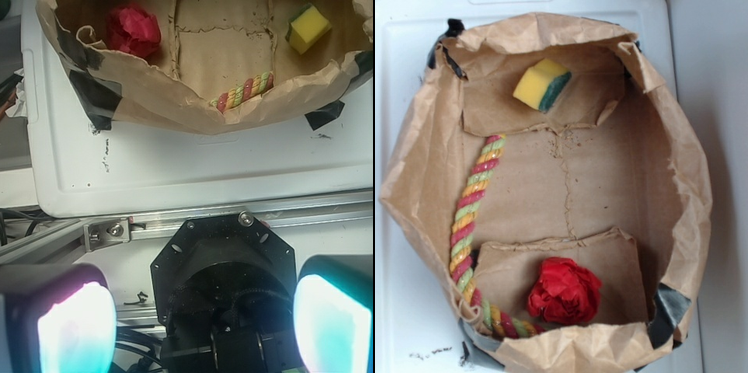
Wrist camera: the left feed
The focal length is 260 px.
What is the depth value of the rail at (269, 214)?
The rail at (269, 214) sits about 25.7 centimetres away.
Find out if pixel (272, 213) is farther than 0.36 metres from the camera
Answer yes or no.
No
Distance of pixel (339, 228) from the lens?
Depth: 25.4 centimetres.
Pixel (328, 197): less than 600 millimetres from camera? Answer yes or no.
Yes
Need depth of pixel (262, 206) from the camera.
Pixel (262, 206) sits about 25.5 centimetres away.
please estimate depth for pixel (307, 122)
24.8 centimetres, roughly.
